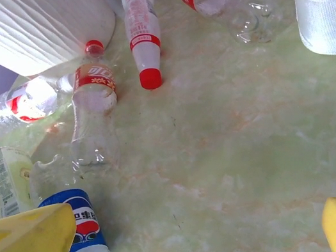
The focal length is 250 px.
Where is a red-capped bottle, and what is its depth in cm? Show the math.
Position in the image: (142, 32)
Opposite edges: (127, 36), (160, 31)
Size in the image = √((160 − 127)² + (36 − 31)²) = 33 px
True size ≈ 5.1 cm
Depth = focal length × true size / size in the image = 250 × 5.1 / 33 = 38.6 cm
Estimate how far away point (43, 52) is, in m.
0.41
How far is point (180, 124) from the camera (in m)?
0.32
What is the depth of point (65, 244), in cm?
8.9
